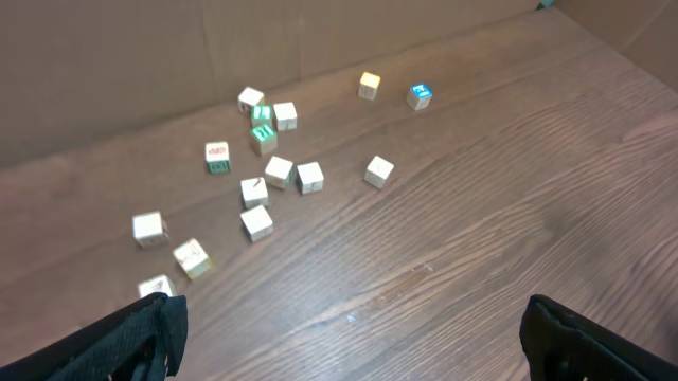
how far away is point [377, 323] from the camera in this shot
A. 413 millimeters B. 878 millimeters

A

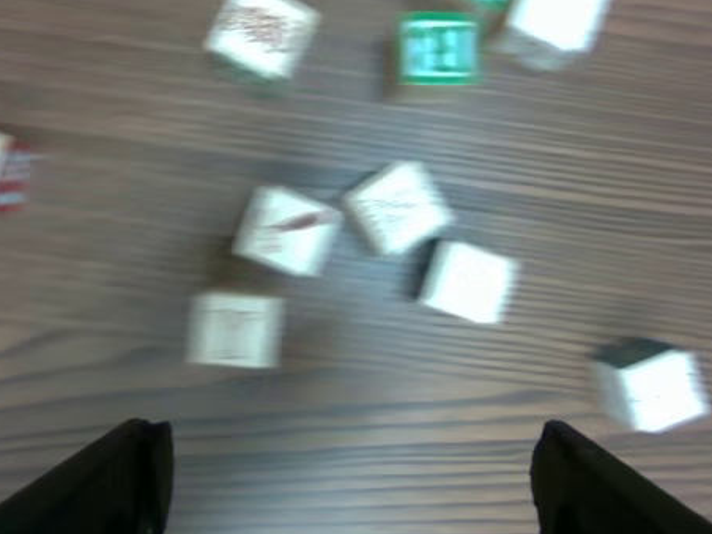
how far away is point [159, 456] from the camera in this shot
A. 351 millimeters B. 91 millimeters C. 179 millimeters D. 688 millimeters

B

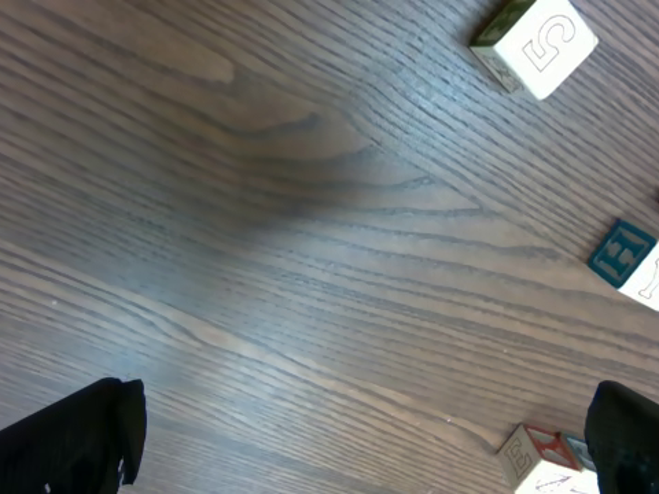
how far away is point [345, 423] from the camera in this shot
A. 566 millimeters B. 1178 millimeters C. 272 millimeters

C

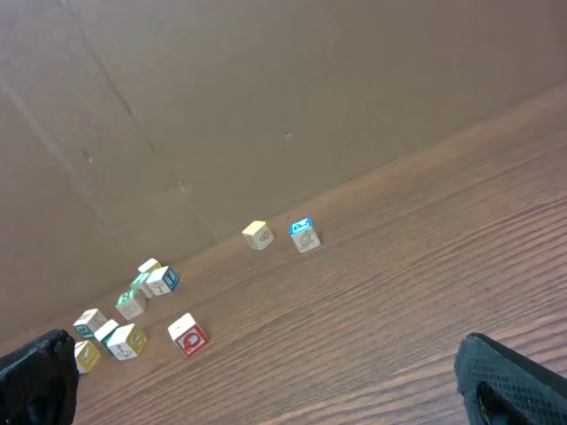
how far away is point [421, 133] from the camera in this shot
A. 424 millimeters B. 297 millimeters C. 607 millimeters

C

